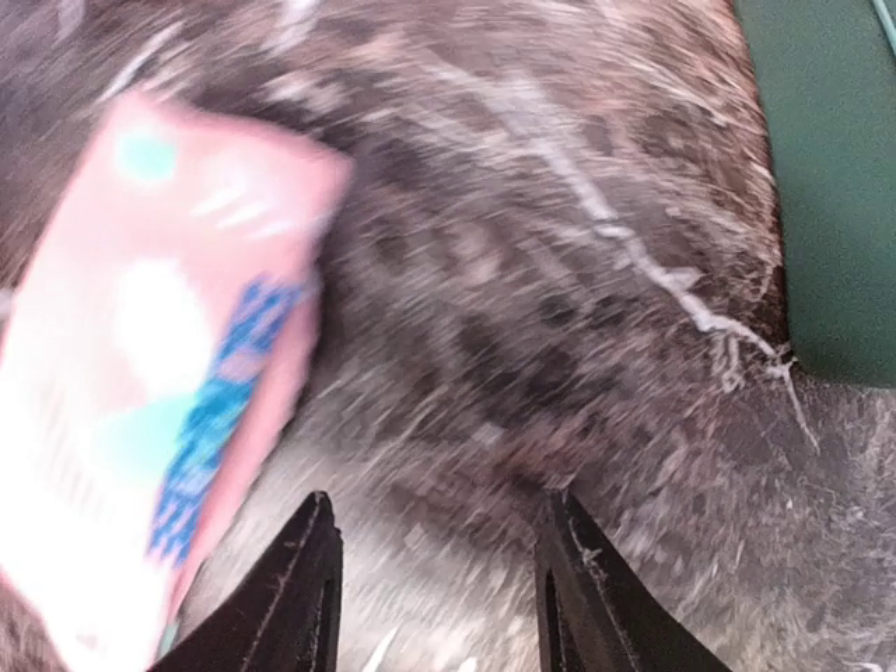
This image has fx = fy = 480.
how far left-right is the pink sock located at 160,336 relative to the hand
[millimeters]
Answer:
72 mm to the left.
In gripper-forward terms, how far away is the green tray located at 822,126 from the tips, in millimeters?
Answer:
95 mm.
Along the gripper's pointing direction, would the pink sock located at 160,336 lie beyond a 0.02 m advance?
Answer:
Yes.
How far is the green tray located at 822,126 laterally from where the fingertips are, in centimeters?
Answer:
13.7 cm to the right.
